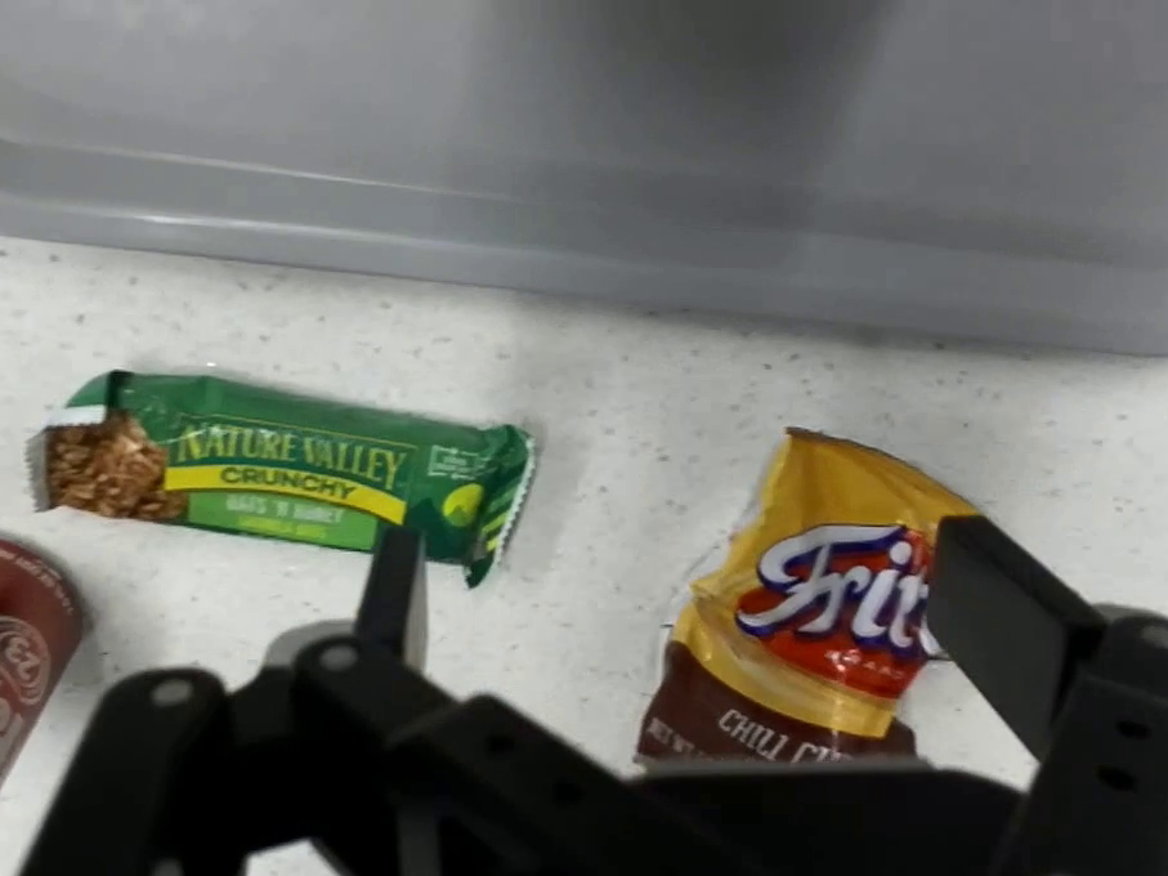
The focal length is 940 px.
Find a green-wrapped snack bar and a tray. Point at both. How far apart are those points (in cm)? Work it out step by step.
Green-wrapped snack bar: pixel (205, 452), depth ≈ 25.3 cm
Tray: pixel (966, 169), depth ≈ 25.3 cm
Difference in the image plane ≈ 21.9 cm
Depth difference = 25.3 − 25.3 = 0.0 cm
Straight-line distance = √(difference in the image plane² + depth difference²) = √(21.9² + 0.0²) = 21.9 cm
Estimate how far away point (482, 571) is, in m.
0.288
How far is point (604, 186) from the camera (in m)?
0.250
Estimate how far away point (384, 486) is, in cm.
26.6
